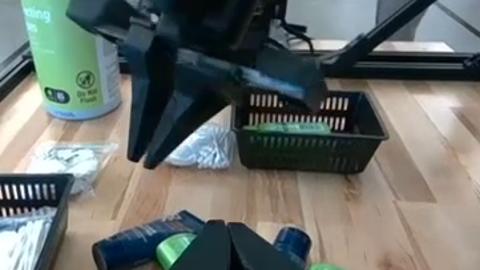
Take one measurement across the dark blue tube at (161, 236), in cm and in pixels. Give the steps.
Real size: about 10.3 cm
Endpoints: (96, 261), (203, 221)
Size in pixels = sqrt((203 - 96)^2 + (261 - 221)^2) = 114 px
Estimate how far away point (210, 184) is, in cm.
45.6
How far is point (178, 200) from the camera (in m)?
0.437
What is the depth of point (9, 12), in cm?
450.7
